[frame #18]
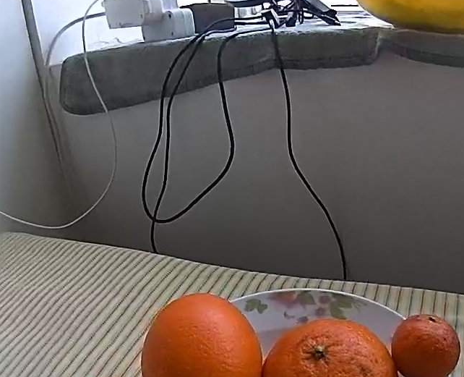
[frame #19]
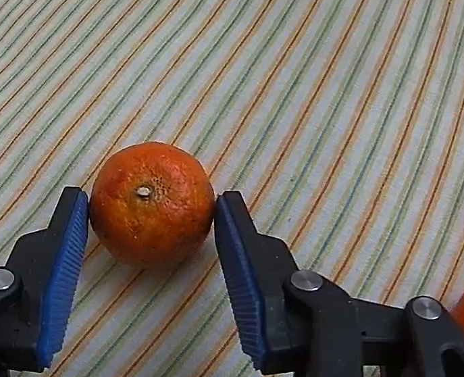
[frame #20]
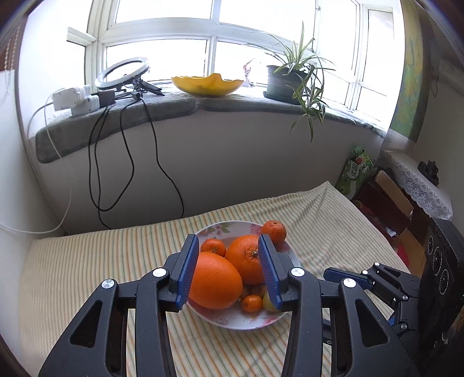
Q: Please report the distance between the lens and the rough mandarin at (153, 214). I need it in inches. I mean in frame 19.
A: 4.4 inches
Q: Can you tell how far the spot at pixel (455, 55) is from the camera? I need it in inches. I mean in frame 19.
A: 6.0 inches
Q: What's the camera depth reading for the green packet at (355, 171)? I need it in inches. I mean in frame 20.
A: 26.9 inches
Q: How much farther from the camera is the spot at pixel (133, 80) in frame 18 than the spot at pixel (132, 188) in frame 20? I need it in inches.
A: 5.5 inches
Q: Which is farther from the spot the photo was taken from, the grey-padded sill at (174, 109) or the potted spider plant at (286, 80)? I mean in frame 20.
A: The potted spider plant
